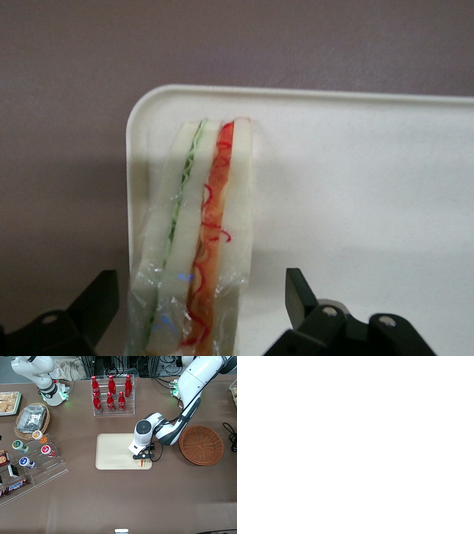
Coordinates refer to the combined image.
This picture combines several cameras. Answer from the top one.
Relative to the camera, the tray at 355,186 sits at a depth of 8in.
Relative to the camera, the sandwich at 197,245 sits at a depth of 6in.
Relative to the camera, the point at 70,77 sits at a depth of 8in.
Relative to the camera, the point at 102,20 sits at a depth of 8in.
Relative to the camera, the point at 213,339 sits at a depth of 5in.
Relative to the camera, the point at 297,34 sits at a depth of 8in.
